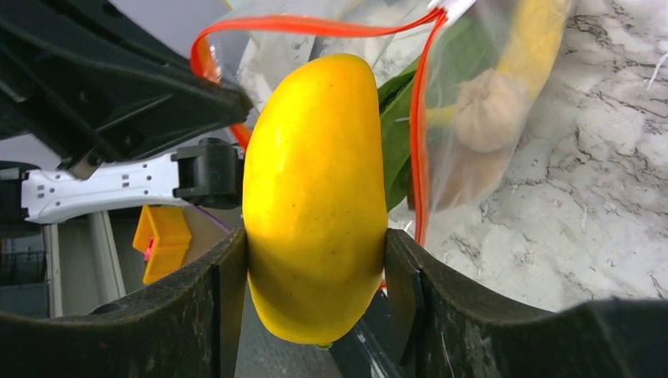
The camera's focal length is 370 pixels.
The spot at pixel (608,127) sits 258mm from the camera.
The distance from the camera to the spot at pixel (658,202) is 237mm.
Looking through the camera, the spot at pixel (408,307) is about 99mm away.
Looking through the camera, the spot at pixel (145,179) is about 452mm away.
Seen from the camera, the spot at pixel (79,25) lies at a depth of 170mm.
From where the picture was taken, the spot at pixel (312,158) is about 131mm away.
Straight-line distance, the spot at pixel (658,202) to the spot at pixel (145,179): 498mm.
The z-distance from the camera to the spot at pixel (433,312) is 80mm.
